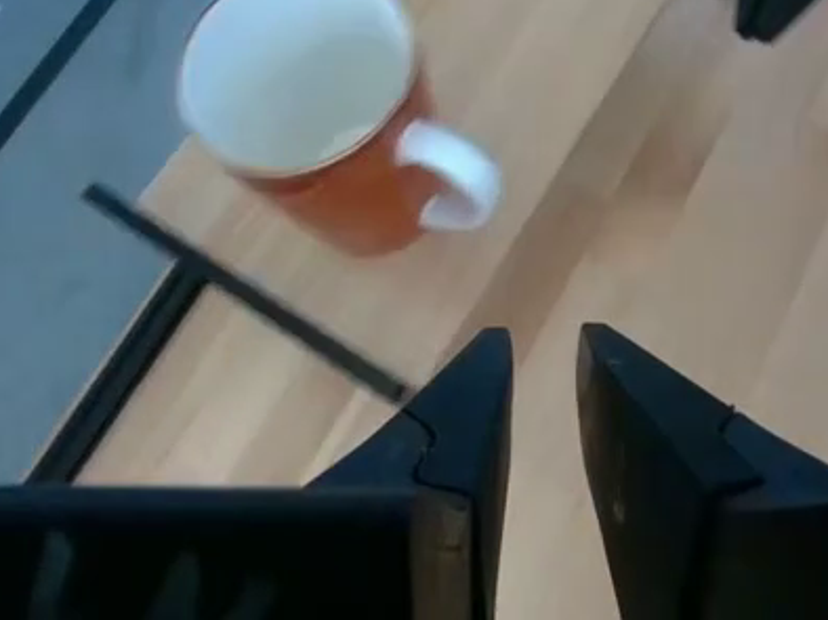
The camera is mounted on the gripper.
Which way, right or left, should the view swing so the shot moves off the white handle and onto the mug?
Left.

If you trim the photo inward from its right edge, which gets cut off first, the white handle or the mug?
The white handle.

